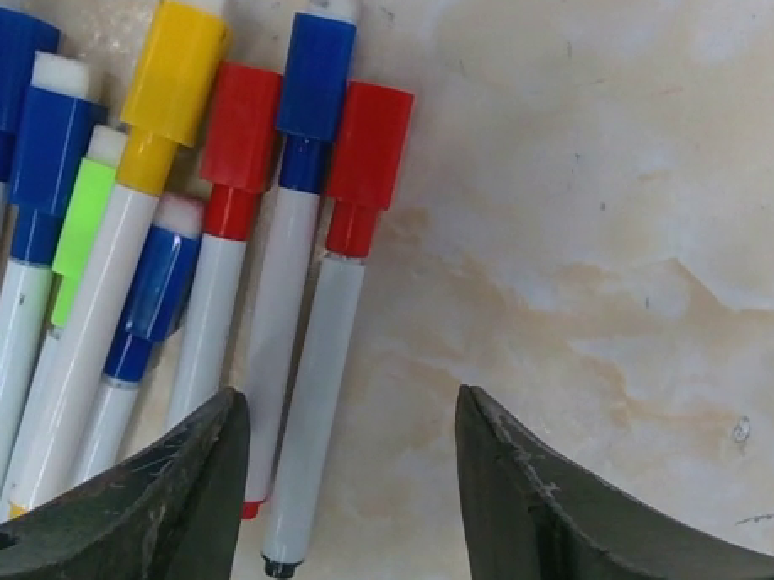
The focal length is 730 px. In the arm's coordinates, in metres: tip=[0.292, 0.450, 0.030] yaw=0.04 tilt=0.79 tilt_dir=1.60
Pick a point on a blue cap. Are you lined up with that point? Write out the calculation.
Blue cap: pixel (159, 285)
Spot straight below the gripper: (352, 392)
Offset right in the image ≈ -0.038 m
Offset up in the image ≈ 0.024 m
Image right, in the arm's axes = (cos(yaw), sin(yaw)) = (cos(0.04), sin(0.04)) = (0.999, 0.040)
Image up, in the arm's axes = (-sin(yaw), cos(yaw)) = (-0.040, 0.999)
Move = offset right * image right + offset up * image up = -0.038 * (0.999, 0.040) + 0.024 * (-0.040, 0.999) = (-0.039, 0.022) m
Target = tip + move = (0.292, 0.450) + (-0.039, 0.022) = (0.253, 0.472) m
Distance to move = sqrt((-0.039)^2 + 0.022^2) = 0.045 m
Lined up (within 0.02 m)? 0.045 >= 0.02, so no
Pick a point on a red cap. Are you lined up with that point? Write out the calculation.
Red cap: pixel (378, 105)
Spot straight below the gripper: (352, 392)
Offset right in the image ≈ 0.005 m
Offset up in the image ≈ 0.059 m
Image right, in the arm's axes = (cos(yaw), sin(yaw)) = (cos(0.04), sin(0.04)) = (0.999, 0.040)
Image up, in the arm's axes = (-sin(yaw), cos(yaw)) = (-0.040, 0.999)
Move = offset right * image right + offset up * image up = 0.005 * (0.999, 0.040) + 0.059 * (-0.040, 0.999) = (0.003, 0.059) m
Target = tip + move = (0.292, 0.450) + (0.003, 0.059) = (0.295, 0.509) m
Distance to move = sqrt(0.003^2 + 0.059^2) = 0.059 m
Lined up (within 0.02 m)? 0.059 >= 0.02, so no
